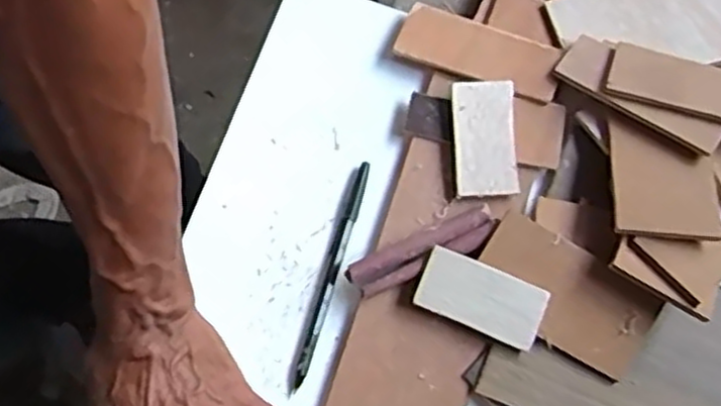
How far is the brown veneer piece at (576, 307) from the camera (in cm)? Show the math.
Opposite edges: (485, 247), (642, 345)
True span parallel to the image plane ≈ 11.5 cm
Span in the image = √((642 − 485)² + (345 − 247)²) = 185 px
Focal length ≈ 760 px
Distance from the camera = focal length × true span / span in the image = 760 × 11.5 / 185 = 47.2 cm
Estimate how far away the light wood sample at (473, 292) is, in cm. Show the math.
Opposite edges: (422, 272), (540, 323)
True span parallel to the image plane ≈ 7.9 cm
Span in the image = √((540 − 422)² + (323 − 272)²) = 129 px
Distance from the camera = focal length × true span / span in the image = 760 × 7.9 / 129 = 46.5 cm
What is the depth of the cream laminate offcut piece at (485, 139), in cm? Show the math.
Opposite edges: (482, 81), (488, 196)
True span parallel to the image plane ≈ 7.5 cm
Span in the image = √((488 − 482)² + (196 − 81)²) = 115 px
Distance from the camera = focal length × true span / span in the image = 760 × 7.5 / 115 = 49.6 cm
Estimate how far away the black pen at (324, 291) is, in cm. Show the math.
Opposite edges: (366, 161), (293, 394)
True span parallel to the image plane ≈ 15.9 cm
Span in the image = √((366 − 293)² + (394 − 161)²) = 244 px
Distance from the camera = focal length × true span / span in the image = 760 × 15.9 / 244 = 49.5 cm
